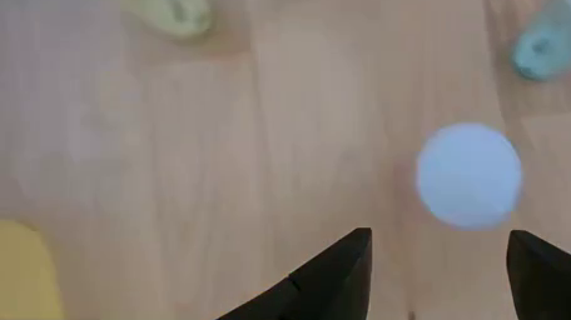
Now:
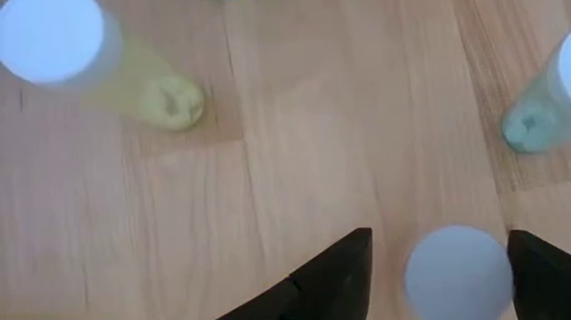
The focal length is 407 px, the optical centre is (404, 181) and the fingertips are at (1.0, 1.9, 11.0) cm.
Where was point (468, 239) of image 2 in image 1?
[479, 136]
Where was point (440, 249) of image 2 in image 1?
[455, 149]
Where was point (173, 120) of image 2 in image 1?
[180, 28]
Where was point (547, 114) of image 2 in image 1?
[558, 35]
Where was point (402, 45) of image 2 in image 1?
out of view
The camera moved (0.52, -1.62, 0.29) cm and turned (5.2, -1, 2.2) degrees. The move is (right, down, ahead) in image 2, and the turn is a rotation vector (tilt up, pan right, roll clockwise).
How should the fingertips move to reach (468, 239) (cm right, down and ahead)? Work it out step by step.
Match in image 1: (479, 136)
Lens distortion: small
With the camera's turn undone = (479, 136) rotated by (-5.2, 1, -2.2) degrees = (485, 170)
Disparity in y = 170 − 239 = -69 px
Pixels from centre = 170 − 181 = -11 px
Depth = (focal length × move down − pixels from centre × move ahead) / disparity = (407 × (-1.62) − (-11) × 0.29) / (-69) = (-659.34 − (-3.19)) / (-69) = -656.15 / (-69) = 9.5 cm
Right of the camera = (x − centre x) × depth / focal length = (468 − 404) × 9.5 / 407 = 1.5 cm
Down from the camera = (y − centre y) × depth / focal length = (239 − 181) × 9.5 / 407 = 1.4 cm
From the fingertips = (right, down, depth) − fingertips = (1.5, 1.4, 9.5) − (1.0, 1.9, 11.0) = (0.5, -0.5, -1.5) cm
Between the fingers? yes
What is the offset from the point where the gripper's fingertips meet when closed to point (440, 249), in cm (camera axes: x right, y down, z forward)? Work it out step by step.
Match in image 1: (455, 149)
Lens distortion: small
With the camera's turn undone = (455, 149) rotated by (-5.2, 1, -2.2) degrees = (462, 184)
Disparity in y = 184 − 249 = -65 px
Pixels from centre = 184 − 181 = 3 px
Depth = (focal length × move down − pixels from centre × move ahead) / disparity = (407 × (-1.62) − 3 × 0.29) / (-65) = (-659.34 − 0.87) / (-65) = -660.21 / (-65) = 10.2 cm
Right of the camera = (x − centre x) × depth / focal length = (440 − 404) × 10.2 / 407 = 0.9 cm
Down from the camera = (y − centre y) × depth / focal length = (249 − 181) × 10.2 / 407 = 1.7 cm
From the fingertips = (right, down, depth) − fingertips = (0.9, 1.7, 10.2) − (1.0, 1.9, 11.0) = (-0.1, -0.2, -0.8) cm
Between the fingers? yes
